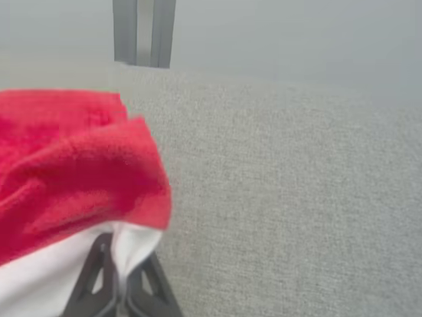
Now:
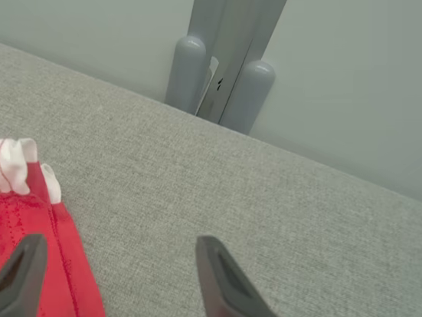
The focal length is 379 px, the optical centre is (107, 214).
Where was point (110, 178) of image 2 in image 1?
[72, 70]
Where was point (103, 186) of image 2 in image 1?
[68, 73]
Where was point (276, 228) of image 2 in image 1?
[174, 76]
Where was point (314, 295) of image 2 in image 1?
[199, 91]
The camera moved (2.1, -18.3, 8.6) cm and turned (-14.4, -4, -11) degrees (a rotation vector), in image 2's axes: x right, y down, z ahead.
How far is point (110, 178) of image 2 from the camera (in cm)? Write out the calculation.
Match in image 1: (72, 70)
Lens distortion: small
Corrected for the turn = (72, 70) rotated by (14.4, 4, 11) degrees = (138, -55)
Parallax in y = -55 - 178 = -233 px
Pixels from centre = -55 - 214 = -269 px
Depth = (focal length · move down - pixels from centre · move ahead) / parallax = (379 · (-18.3) - (-269) · 8.6) / (-233) = (-6935.7 - (-2313.4)) / (-233) = -4622.3 / (-233) = 19.8 cm
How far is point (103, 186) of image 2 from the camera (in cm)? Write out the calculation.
Match in image 1: (68, 73)
Lens distortion: small
Corrected for the turn = (68, 73) rotated by (14.4, 4, 11) degrees = (132, -52)
Parallax in y = -52 - 186 = -238 px
Pixels from centre = -52 - 214 = -266 px
Depth = (focal length · move down - pixels from centre · move ahead) / parallax = (379 · (-18.3) - (-266) · 8.6) / (-238) = (-6935.7 - (-2287.6)) / (-238) = -4648.1 / (-238) = 19.5 cm
